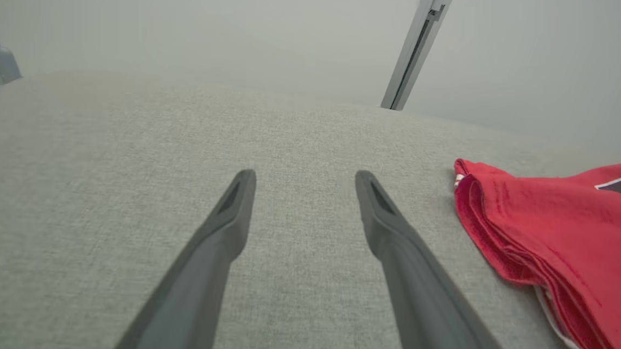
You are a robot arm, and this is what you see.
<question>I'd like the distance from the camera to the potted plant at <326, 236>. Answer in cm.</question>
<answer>not in the image</answer>
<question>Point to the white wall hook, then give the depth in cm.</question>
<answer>no white wall hook in view</answer>
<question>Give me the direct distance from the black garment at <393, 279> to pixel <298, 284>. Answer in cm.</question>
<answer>black garment not visible</answer>
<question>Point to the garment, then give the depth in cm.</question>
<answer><565, 228>, 20.4 centimetres</answer>
